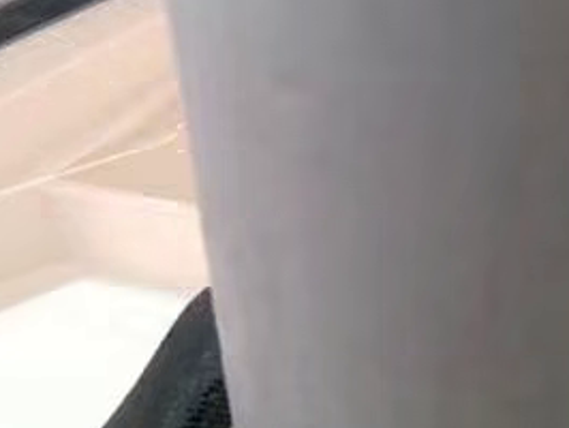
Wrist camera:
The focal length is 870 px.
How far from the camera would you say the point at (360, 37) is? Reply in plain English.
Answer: In this image, the depth of the point at (360, 37) is roughly 5.0 cm.
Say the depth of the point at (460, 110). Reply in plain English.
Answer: The photo places the point at (460, 110) at a depth of 5.0 cm.
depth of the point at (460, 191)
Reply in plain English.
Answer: The estimated depth of the point at (460, 191) from the camera is 5.2 cm.
